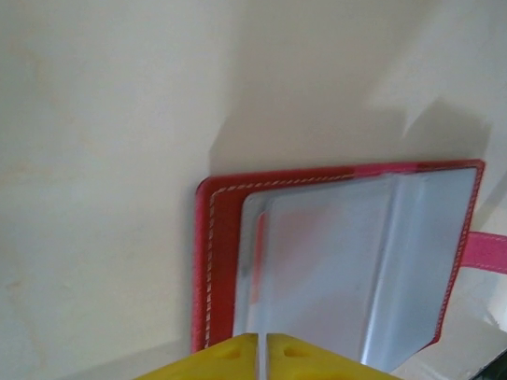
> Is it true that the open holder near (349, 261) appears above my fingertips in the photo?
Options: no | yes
yes
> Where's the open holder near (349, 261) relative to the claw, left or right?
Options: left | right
right
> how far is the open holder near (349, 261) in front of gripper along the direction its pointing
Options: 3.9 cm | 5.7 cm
3.9 cm
